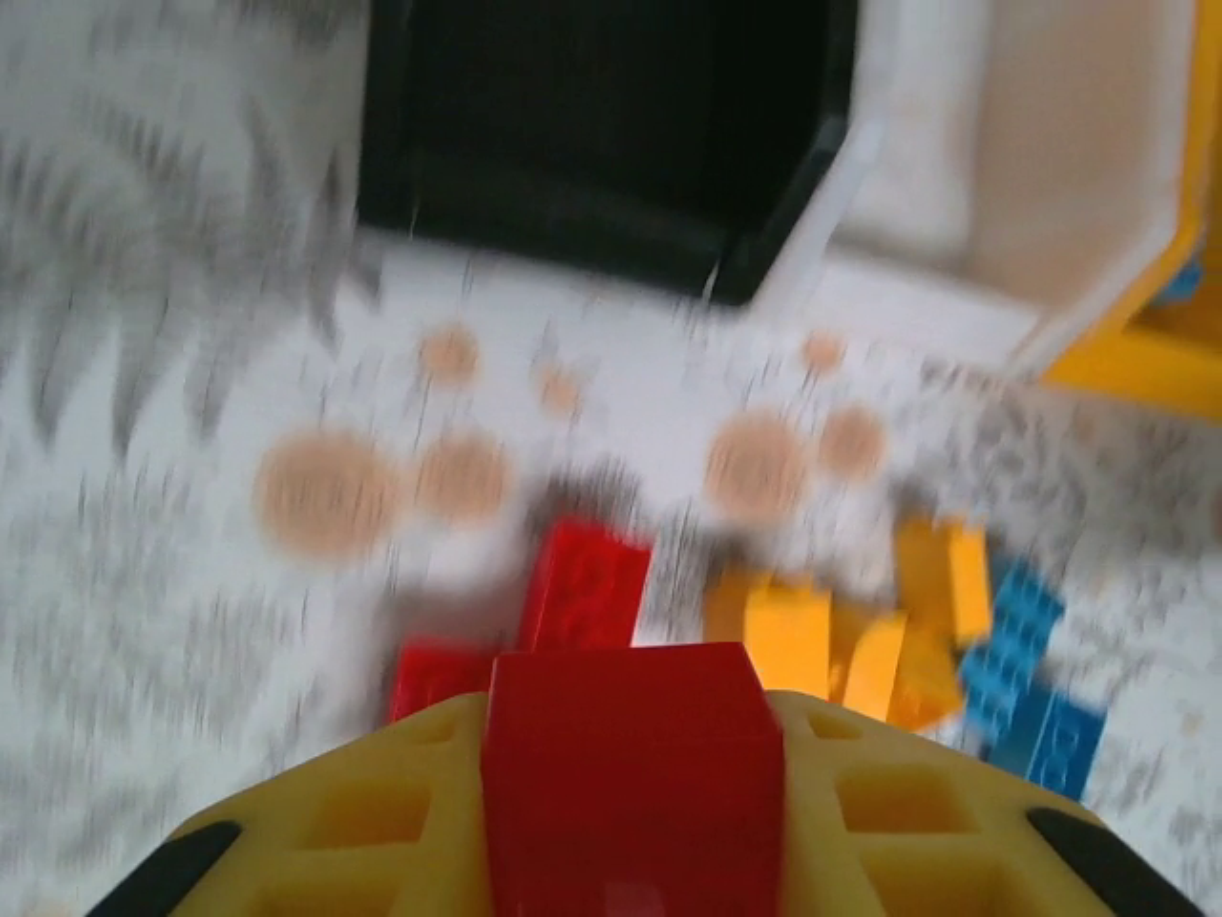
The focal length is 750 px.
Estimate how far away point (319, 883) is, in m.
0.06
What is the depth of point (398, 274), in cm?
23.5
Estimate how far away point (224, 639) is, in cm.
21.8
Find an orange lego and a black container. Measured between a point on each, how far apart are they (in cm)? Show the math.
Orange lego: pixel (940, 554), depth ≈ 26.7 cm
Black container: pixel (652, 142), depth ≈ 25.6 cm
Difference across the image ≈ 17.8 cm
Depth difference = 26.7 - 25.6 = 1.1 cm
Straight-line distance = sqrt(difference across the image^2 + depth difference^2) = sqrt(17.8^2 + 1.1^2) = 17.8 cm
